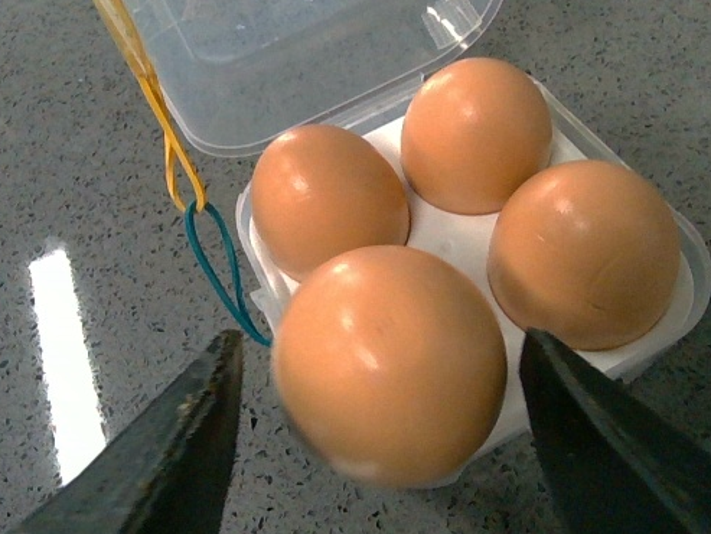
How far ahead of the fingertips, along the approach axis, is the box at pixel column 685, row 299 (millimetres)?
Looks like 25 mm.
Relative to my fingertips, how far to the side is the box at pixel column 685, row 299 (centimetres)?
About 7.2 cm right.
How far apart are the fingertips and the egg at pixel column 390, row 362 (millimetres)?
About 12 mm straight-line.
